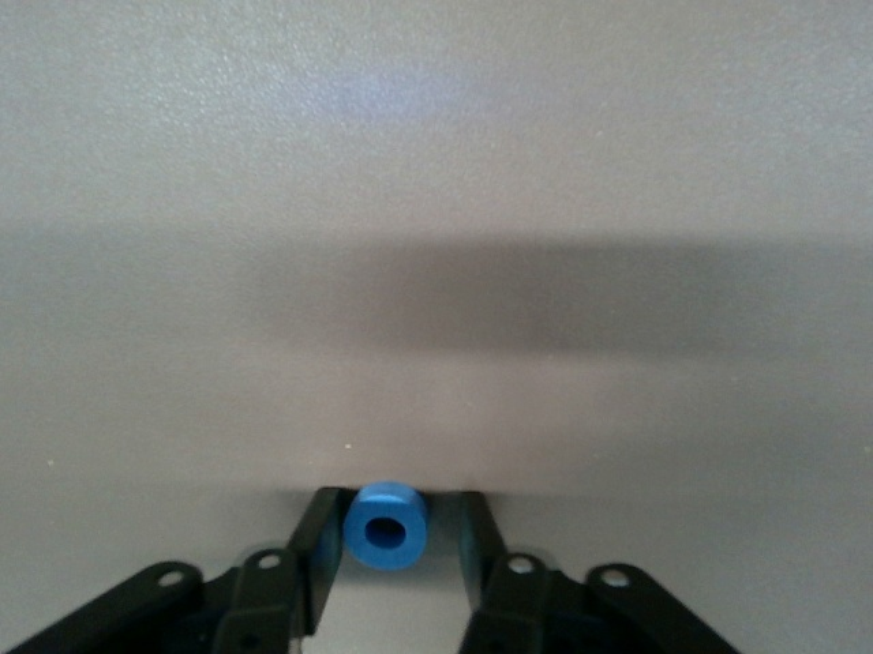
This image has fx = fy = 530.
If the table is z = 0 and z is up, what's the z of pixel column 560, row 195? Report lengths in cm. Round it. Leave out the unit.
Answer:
0
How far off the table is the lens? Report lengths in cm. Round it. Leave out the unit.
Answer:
14
